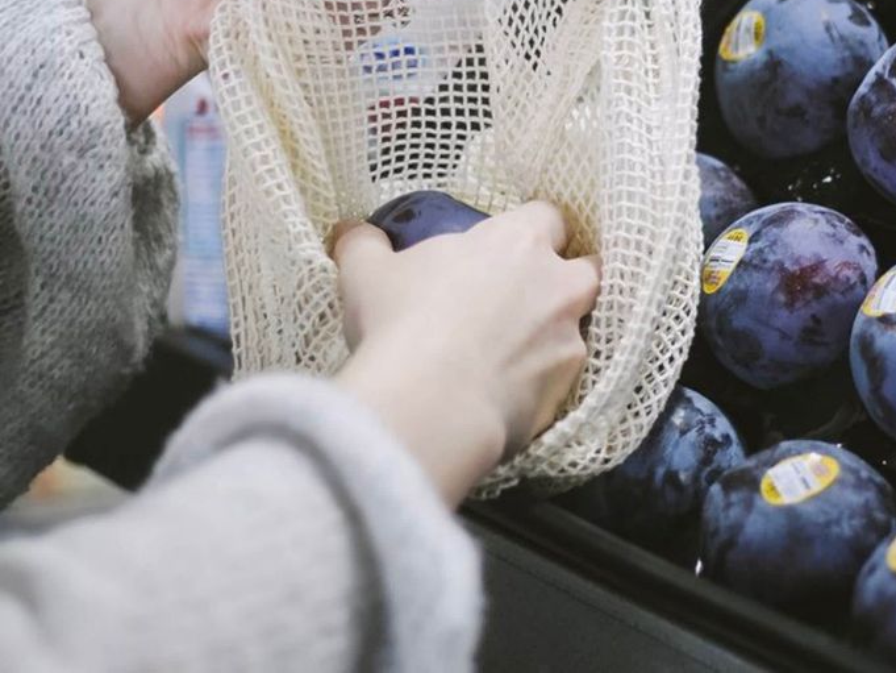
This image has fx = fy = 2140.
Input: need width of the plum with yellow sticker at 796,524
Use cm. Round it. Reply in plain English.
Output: To grasp the plum with yellow sticker at 796,524, the gripper must open about 6 centimetres.
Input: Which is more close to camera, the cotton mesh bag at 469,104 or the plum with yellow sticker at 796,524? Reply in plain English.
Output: Looking at the cotton mesh bag at 469,104 and the plum with yellow sticker at 796,524, what sits nearer the lens is the plum with yellow sticker.
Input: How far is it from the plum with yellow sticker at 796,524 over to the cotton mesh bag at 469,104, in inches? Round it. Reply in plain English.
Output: distance from the plum with yellow sticker at 796,524 to the cotton mesh bag at 469,104 is roughly 8 inches
